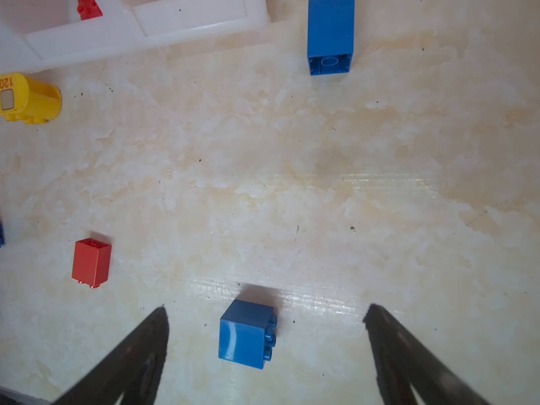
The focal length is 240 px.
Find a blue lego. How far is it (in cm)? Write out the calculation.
Pixel: (330, 10)
Edges: (308, 32), (353, 33)
Size in pixels = √((353 - 308)² + (33 - 32)²) = 45 px
Real size ≈ 3.1 cm
Depth = focal length · real size / size in pixels = 240 · 3.1 / 45 = 16.5 cm
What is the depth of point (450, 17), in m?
0.174
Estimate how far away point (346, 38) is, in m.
0.163
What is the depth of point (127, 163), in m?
0.248
